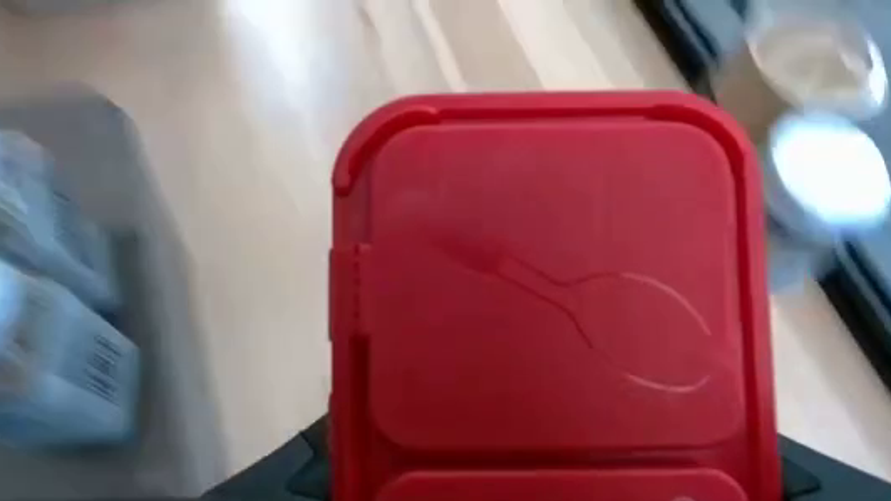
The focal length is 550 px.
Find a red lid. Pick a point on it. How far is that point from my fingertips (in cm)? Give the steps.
Where the fingertips would meet: pixel (505, 393), depth ≈ 10.9 cm
Red lid: pixel (548, 285), depth ≈ 5.8 cm
Forward = object depth - fingertip depth = 5.8 - 10.9 = -5.1 cm
Right of the fingertips ≈ 0.0 cm
Down from the fingertips ≈ -2.0 cm
Distance = sqrt(forward^2 + right^2 + down^2) = sqrt((-5.1)^2 + 0.0^2 + (-2.0)^2) = 5.5 cm
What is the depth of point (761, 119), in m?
0.222
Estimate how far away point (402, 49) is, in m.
0.342
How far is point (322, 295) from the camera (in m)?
0.269
